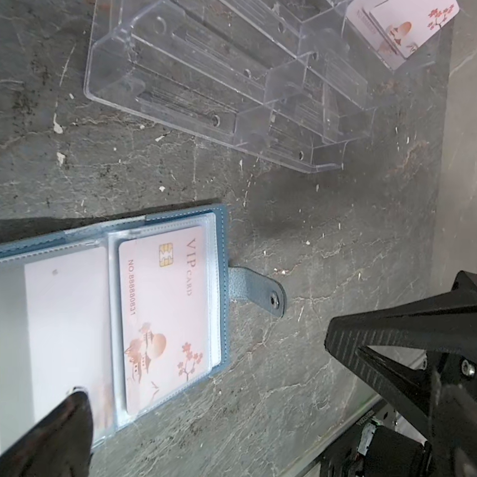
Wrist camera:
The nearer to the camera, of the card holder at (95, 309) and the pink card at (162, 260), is the card holder.
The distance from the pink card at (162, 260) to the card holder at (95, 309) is 4.1 cm.
